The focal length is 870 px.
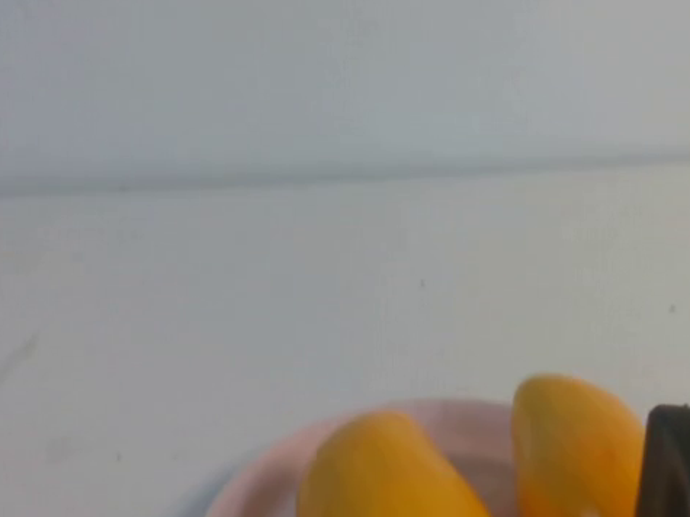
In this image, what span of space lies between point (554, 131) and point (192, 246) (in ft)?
1.043

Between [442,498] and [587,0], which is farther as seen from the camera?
[587,0]

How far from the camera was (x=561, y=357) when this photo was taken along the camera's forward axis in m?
0.465

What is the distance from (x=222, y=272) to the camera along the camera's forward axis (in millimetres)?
595

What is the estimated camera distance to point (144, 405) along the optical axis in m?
0.451

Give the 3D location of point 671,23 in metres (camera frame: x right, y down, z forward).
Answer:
(0.261, -0.187, 0.702)

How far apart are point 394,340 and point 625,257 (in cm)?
18.3

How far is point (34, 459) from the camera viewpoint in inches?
16.35

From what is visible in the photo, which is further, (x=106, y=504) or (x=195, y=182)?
(x=195, y=182)

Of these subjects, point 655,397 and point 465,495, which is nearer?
point 465,495

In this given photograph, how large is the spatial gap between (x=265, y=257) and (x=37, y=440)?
0.735ft

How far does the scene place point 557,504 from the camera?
0.935 ft

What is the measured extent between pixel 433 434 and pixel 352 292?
0.172 m

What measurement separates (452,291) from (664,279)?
0.434 feet

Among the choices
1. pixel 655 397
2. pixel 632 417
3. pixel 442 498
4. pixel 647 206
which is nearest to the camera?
pixel 442 498

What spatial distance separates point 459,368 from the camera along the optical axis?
463 mm

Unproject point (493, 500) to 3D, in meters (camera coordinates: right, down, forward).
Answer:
(0.062, 0.101, 0.362)

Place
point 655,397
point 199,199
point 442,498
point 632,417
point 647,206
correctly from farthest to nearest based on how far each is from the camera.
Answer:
1. point 199,199
2. point 647,206
3. point 655,397
4. point 632,417
5. point 442,498

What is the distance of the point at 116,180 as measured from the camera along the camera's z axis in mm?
716

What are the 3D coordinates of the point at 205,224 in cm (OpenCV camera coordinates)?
(-10.6, -2.6, 67.6)

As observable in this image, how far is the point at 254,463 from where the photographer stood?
367 millimetres

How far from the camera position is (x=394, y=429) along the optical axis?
313 millimetres
